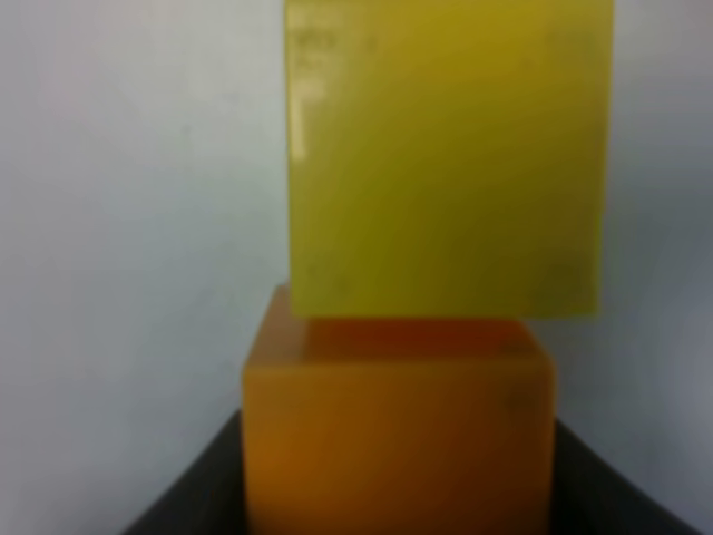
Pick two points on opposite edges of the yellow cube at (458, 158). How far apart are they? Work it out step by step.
Physical size ≈ 4.0 cm
Edge pixels: (290, 158), (604, 158)
Apparent size = 604 - 290 = 314 px
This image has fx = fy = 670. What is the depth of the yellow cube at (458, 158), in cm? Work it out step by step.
Depth = focal length × physical size / apparent size = 670 × 4.0 / 314 = 8.5 cm
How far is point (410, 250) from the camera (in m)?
0.09
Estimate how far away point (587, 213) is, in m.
0.09
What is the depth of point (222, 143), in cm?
12.5
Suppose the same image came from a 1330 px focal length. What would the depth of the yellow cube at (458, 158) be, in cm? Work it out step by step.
Depth = focal length × physical size / apparent size = 1330 × 4.0 / 314 = 16.9 cm
